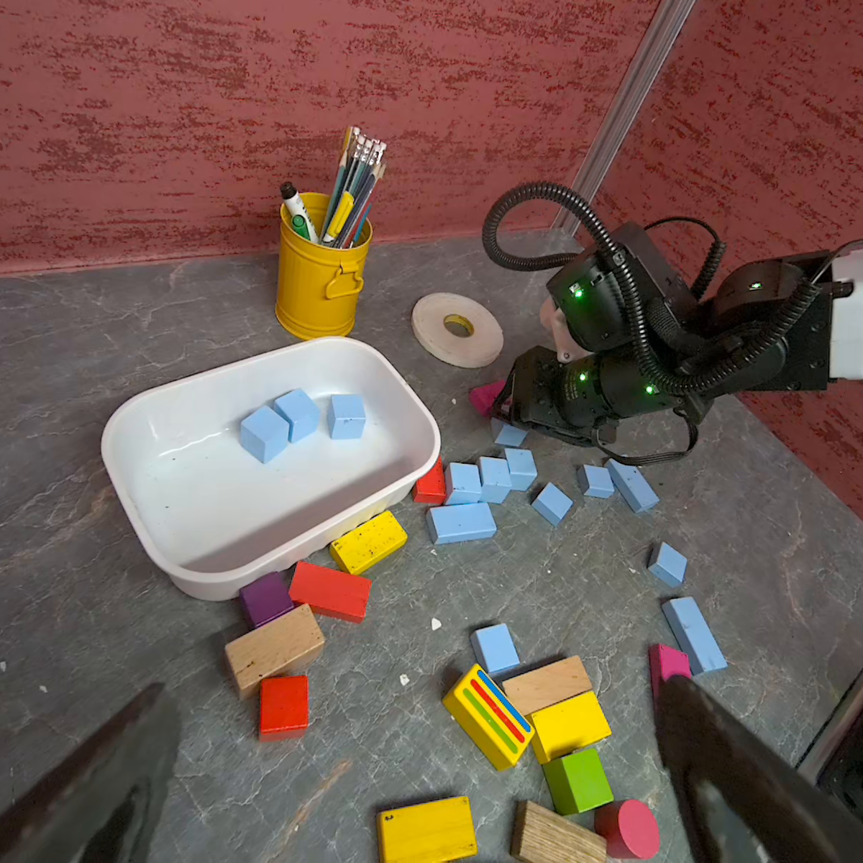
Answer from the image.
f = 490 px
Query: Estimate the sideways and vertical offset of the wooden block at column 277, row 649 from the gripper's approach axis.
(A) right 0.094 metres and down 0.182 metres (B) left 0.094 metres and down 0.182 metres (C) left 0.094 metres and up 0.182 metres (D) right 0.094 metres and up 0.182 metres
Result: (B) left 0.094 metres and down 0.182 metres
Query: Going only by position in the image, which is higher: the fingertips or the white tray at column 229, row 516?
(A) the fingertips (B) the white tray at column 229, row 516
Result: (B) the white tray at column 229, row 516
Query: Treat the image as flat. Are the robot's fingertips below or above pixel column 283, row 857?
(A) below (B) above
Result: (B) above
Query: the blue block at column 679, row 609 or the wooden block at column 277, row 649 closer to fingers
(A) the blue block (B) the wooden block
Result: (B) the wooden block
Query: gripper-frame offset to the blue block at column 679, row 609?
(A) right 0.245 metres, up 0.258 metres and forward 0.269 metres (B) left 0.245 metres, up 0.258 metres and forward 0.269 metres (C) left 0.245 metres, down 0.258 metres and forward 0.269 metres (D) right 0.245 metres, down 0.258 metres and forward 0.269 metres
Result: (D) right 0.245 metres, down 0.258 metres and forward 0.269 metres
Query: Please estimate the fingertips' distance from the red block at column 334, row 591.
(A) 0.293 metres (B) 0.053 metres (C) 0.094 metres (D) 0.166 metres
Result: (A) 0.293 metres
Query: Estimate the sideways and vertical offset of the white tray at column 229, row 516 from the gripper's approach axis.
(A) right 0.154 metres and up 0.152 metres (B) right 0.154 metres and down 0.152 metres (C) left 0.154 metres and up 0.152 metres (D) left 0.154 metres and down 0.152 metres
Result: (D) left 0.154 metres and down 0.152 metres
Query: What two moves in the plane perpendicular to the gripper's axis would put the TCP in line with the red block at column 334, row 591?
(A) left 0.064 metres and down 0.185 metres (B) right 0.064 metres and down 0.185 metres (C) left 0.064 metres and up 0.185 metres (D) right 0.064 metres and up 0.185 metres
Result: (A) left 0.064 metres and down 0.185 metres
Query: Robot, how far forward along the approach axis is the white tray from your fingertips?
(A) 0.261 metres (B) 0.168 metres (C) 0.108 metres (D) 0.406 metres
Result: (A) 0.261 metres
